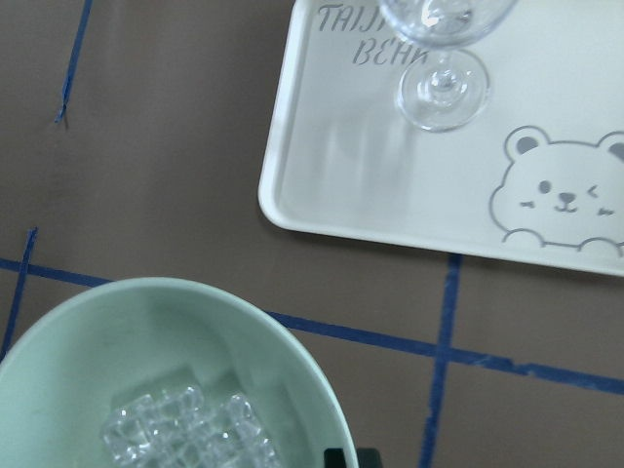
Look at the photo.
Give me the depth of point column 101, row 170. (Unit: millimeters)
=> 437 mm
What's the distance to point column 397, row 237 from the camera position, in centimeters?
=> 34.8 cm
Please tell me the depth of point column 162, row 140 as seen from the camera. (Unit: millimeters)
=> 425 mm
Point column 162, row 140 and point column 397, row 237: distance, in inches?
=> 9.4 in
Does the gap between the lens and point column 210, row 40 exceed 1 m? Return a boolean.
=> False
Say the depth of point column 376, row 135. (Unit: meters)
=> 0.372 m
